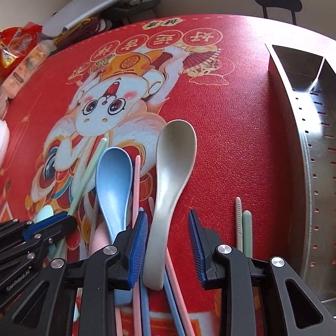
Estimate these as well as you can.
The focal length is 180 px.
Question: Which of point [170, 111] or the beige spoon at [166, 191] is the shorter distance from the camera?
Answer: The beige spoon at [166, 191]

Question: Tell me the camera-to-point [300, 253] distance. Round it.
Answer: Around 8 cm

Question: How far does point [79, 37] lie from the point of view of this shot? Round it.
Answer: Around 52 cm

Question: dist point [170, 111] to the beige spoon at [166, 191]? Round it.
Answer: Around 10 cm

